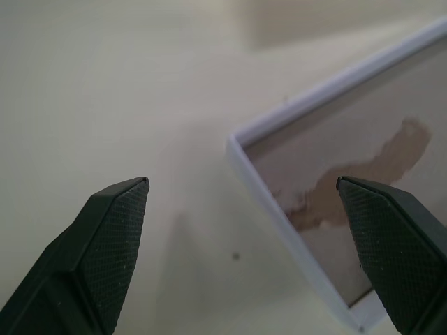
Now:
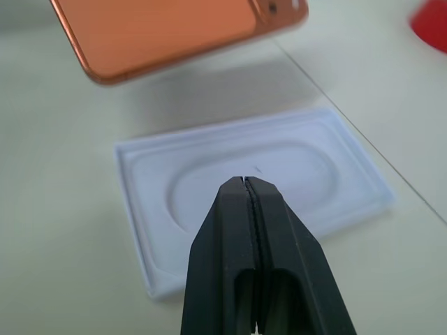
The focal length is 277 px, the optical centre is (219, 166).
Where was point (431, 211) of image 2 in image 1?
out of view
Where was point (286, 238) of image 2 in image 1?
on the gripper
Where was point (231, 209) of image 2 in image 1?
on the gripper
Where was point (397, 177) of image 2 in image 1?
out of view
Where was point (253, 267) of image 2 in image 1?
on the gripper
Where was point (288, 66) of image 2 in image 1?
out of view
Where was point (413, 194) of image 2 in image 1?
out of view
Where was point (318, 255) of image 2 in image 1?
on the gripper
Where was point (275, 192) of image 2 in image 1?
on the gripper
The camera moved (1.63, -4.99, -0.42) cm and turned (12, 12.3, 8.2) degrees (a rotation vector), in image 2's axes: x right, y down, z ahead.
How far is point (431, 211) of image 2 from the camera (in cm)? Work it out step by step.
In image 1: out of view, so can't triangulate
Depth by eye ≈ 20.8 cm
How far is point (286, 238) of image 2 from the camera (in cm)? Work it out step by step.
In image 1: it moves with the camera, so can't triangulate
Depth by eye ≈ 6.3 cm
